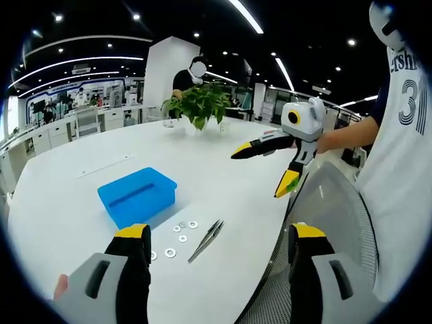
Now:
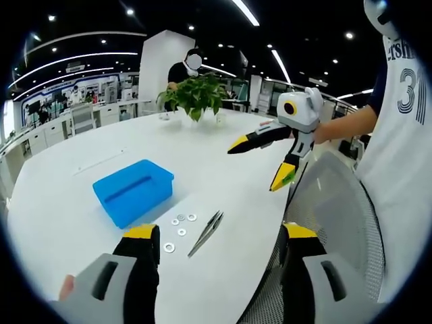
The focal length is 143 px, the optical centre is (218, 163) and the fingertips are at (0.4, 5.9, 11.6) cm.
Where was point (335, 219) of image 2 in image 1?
[333, 228]
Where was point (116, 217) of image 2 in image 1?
[120, 221]
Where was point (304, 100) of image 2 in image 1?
[307, 110]
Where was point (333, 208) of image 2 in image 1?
[331, 218]
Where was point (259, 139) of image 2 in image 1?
[262, 146]
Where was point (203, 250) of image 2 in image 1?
[203, 256]
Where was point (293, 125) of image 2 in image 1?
[296, 134]
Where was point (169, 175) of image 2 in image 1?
[172, 184]
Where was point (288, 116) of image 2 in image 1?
[292, 125]
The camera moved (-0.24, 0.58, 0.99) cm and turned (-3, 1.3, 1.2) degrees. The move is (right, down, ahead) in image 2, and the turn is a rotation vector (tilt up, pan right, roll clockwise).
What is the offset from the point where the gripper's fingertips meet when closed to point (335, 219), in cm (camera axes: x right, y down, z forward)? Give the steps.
Same point in image 1: (333, 228)
Lens distortion: too large to triangulate
Depth ≈ 17.9 cm
Right of the camera ≈ 21.1 cm
Down from the camera ≈ 10.3 cm
Offset = (right, down, depth) - fingertips = (21.1, 10.3, 17.9) - (0.4, 5.9, 11.6) = (20.7, 4.4, 6.3) cm
Between the fingers? no
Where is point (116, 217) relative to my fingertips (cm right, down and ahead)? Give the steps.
Same point in image 1: (120, 221)
Lens distortion: too large to triangulate
Depth ≈ 18.7 cm
Right of the camera ≈ -17.7 cm
Down from the camera ≈ 9.3 cm
Offset = (right, down, depth) - fingertips = (-17.7, 9.3, 18.7) - (0.4, 5.9, 11.6) = (-18.1, 3.4, 7.1) cm
Between the fingers? no
